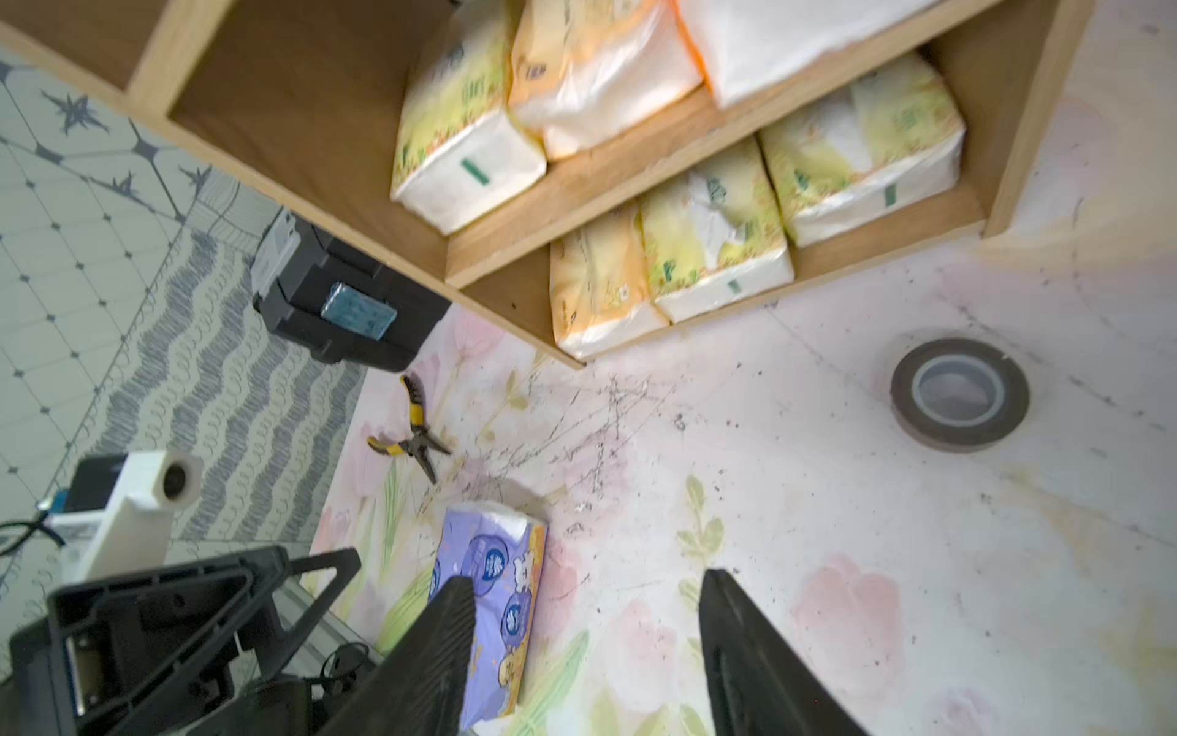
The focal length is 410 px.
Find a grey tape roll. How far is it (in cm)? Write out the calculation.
Pixel: (958, 384)
Opposite edges: (960, 338), (960, 451)
Size in pixels = 451 - 338 = 113 px
Real size ≈ 5.9 cm
Distance = focal length · real size / size in pixels = 410 · 5.9 / 113 = 21.4 cm
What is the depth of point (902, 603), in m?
0.229
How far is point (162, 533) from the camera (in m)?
0.249
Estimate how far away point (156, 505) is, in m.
0.239
